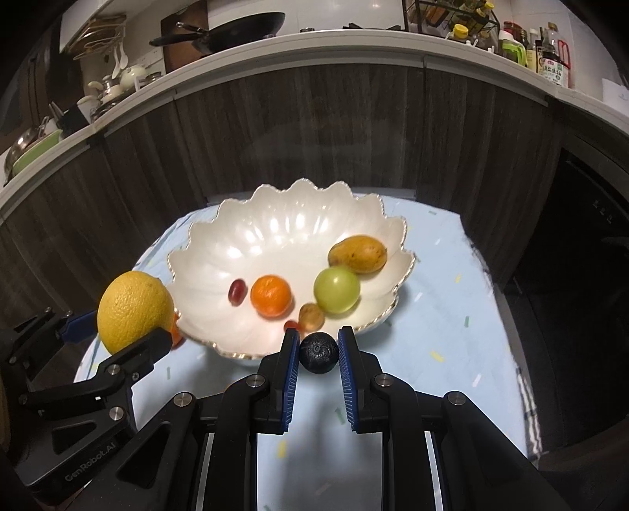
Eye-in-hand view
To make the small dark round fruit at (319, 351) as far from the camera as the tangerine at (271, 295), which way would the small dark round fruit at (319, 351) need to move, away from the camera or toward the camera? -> away from the camera
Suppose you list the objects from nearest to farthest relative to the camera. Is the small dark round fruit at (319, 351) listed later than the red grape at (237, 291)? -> no
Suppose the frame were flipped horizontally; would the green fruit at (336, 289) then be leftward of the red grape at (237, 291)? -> yes
